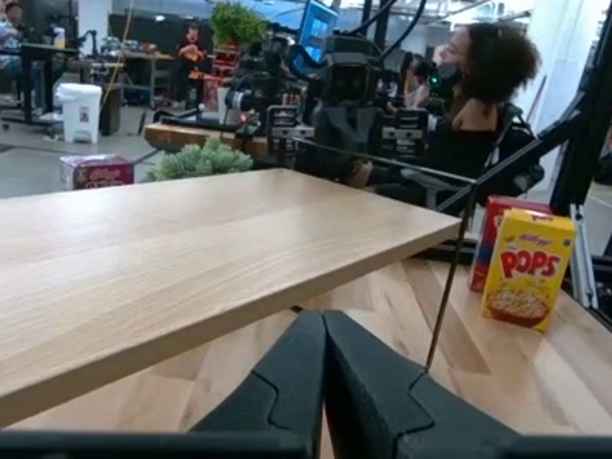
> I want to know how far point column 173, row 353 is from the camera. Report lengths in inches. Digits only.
7.9
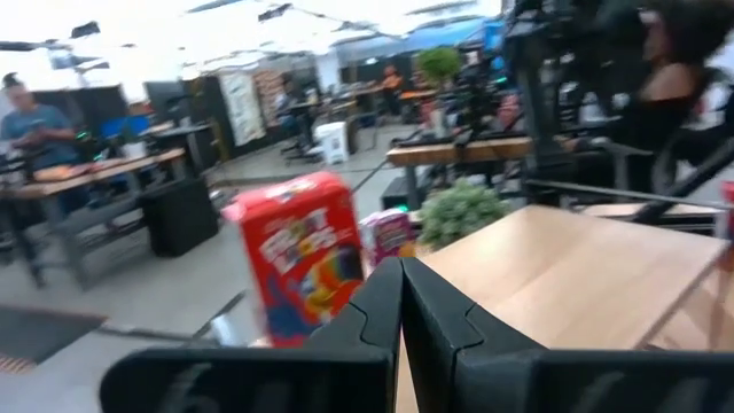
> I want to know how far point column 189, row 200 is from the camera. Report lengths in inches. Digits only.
128.7
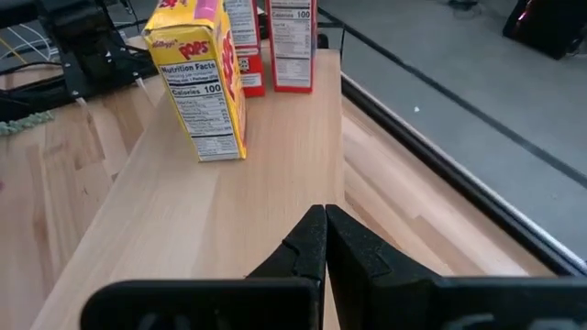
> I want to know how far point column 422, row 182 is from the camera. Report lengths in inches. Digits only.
16.9
